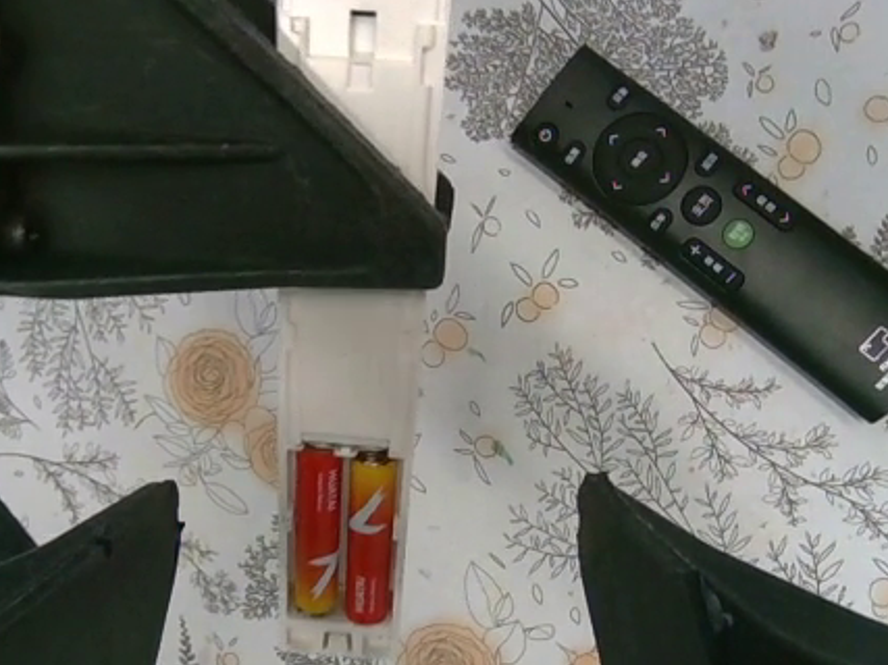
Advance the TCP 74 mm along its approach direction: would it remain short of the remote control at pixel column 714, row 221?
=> yes
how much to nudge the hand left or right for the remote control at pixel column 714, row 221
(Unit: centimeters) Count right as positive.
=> 10.6
